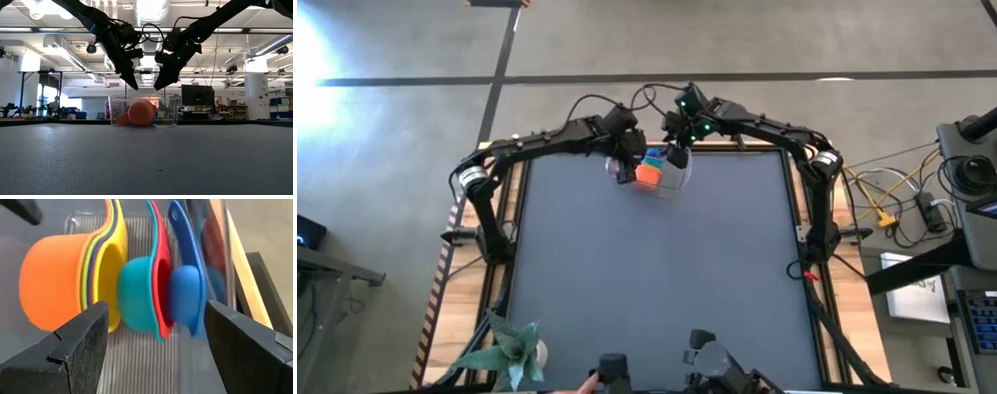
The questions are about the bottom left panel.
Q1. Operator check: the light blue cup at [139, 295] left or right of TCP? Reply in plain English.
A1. Left for the light blue cup at [139, 295].

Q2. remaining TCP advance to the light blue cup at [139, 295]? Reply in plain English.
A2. 6.1 cm in the pointing direction.

